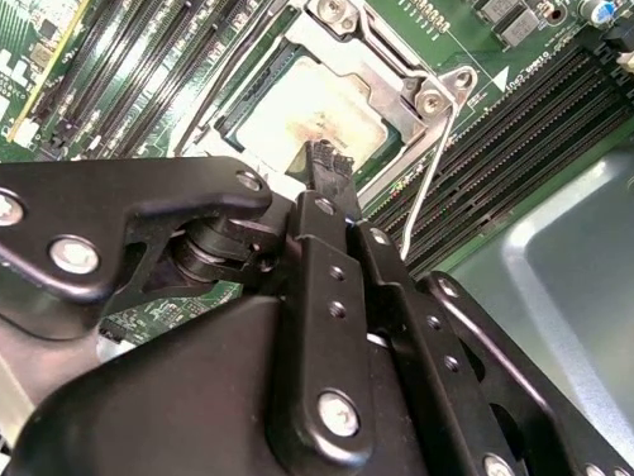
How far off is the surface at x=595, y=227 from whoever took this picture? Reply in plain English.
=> It's 193mm away.
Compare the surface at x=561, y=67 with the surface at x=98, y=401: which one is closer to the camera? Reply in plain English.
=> Looks like the surface at x=98, y=401.
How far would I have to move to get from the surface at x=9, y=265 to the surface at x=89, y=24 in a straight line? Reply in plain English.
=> Somewhere around 124mm.
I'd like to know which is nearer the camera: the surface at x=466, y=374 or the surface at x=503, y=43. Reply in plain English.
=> That would be the surface at x=466, y=374.
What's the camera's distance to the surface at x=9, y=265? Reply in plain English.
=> The camera is 66mm from the surface at x=9, y=265.
